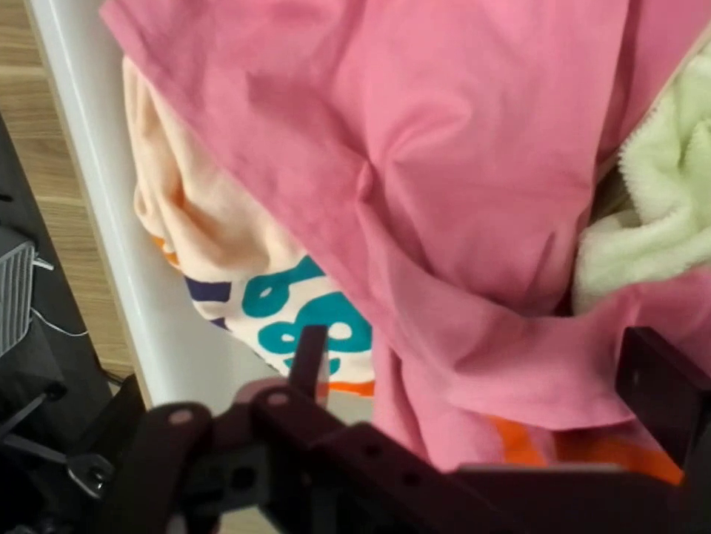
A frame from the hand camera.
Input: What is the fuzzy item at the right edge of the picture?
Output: A pale green fluffy cloth
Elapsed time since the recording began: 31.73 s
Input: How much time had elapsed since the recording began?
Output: 31.73 s
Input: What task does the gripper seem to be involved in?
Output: It seems to be handling or picking up pieces of cloth from a white container.
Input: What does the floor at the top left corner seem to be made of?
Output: It seems to be made of wood or a wood-look material.
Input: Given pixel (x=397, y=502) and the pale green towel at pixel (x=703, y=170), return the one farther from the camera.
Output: The pale green towel at pixel (x=703, y=170)
